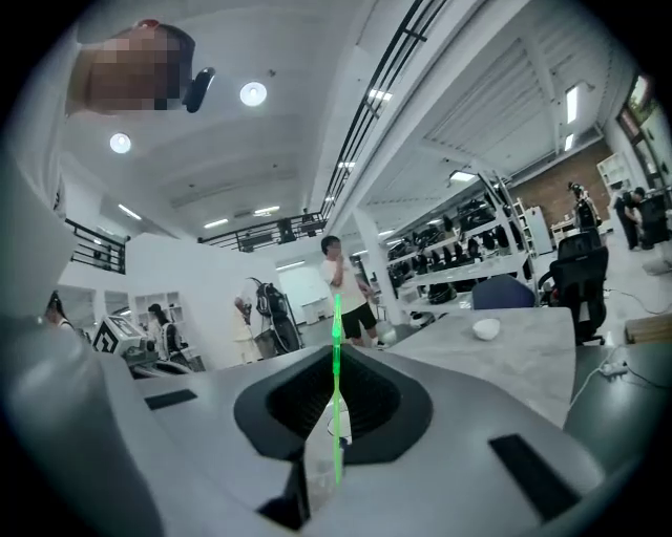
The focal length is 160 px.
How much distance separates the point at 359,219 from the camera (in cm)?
289.1

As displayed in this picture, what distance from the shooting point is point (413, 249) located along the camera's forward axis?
2492 millimetres

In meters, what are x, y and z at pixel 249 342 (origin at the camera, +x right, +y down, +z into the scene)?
(-1.217, 1.057, 1.913)

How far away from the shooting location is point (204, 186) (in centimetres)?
410.6

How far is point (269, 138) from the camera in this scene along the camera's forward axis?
3.61 meters

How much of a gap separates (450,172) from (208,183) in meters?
7.01

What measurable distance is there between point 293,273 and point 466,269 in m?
4.91

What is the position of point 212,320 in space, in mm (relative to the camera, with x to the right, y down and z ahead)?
(-2484, 1078, 2595)

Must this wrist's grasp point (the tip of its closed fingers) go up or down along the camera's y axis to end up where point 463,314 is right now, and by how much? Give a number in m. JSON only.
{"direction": "down", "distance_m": 0.197}

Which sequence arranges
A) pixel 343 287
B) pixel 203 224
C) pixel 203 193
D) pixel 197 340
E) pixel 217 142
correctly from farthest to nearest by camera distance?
pixel 203 224 > pixel 203 193 > pixel 217 142 > pixel 197 340 > pixel 343 287

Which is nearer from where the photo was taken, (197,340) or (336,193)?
(197,340)

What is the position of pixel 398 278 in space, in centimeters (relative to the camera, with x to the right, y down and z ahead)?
(97.9, 19.0, 242.2)

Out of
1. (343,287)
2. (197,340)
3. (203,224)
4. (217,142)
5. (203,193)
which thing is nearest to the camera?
(343,287)

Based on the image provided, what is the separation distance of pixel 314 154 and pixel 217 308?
498.4 centimetres

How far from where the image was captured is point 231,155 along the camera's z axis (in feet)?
11.84

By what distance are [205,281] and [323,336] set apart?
2.88 metres

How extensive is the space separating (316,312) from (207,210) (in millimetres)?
6059

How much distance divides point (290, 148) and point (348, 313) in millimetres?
5193

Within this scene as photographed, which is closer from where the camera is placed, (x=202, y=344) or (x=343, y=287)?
(x=343, y=287)

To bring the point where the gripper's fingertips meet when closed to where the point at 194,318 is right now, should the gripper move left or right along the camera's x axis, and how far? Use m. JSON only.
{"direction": "left", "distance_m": 2.783}

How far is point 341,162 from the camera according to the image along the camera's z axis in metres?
3.11

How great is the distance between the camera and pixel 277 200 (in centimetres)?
673.6

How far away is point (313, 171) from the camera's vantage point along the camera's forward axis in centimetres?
488.0

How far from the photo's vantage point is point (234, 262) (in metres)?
3.02

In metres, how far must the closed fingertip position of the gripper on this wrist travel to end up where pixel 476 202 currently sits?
1.95

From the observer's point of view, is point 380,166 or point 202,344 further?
point 202,344

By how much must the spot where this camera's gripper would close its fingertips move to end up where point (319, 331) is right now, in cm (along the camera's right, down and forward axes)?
(-45.7, 170.3, 393.9)
